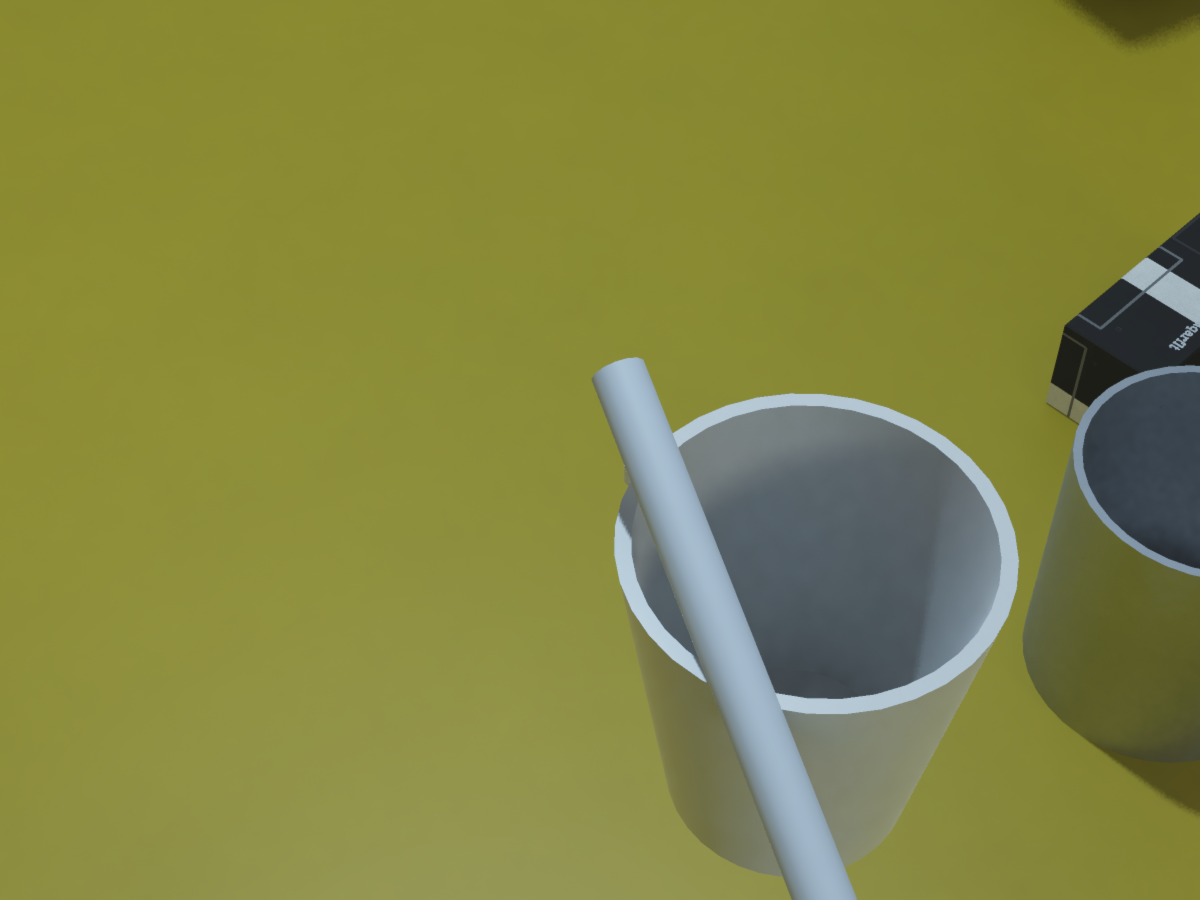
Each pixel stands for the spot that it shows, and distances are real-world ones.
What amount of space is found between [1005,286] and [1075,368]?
0.079 meters

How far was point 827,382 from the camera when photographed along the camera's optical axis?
2.676 feet

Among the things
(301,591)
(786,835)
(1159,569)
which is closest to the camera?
(786,835)

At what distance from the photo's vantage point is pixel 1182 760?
2.289ft

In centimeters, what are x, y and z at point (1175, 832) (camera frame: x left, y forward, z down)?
(-19.7, 68.1, 13.1)

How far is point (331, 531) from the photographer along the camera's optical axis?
0.767 m

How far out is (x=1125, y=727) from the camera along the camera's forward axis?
2.259 ft

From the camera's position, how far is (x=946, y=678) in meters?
0.335

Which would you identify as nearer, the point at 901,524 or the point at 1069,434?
the point at 901,524

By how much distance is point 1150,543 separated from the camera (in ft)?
2.447

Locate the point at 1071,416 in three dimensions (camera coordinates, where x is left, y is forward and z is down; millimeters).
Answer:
(-189, 800, -13)

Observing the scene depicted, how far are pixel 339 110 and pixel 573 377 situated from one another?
0.202m

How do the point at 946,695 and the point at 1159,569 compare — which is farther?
the point at 1159,569

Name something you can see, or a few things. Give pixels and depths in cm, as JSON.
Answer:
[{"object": "cup", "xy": [827, 606], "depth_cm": 40.8}]

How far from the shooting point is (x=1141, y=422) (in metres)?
0.691

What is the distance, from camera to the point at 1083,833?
68.1cm

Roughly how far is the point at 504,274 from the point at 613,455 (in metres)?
0.112

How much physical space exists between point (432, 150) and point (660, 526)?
0.595 m
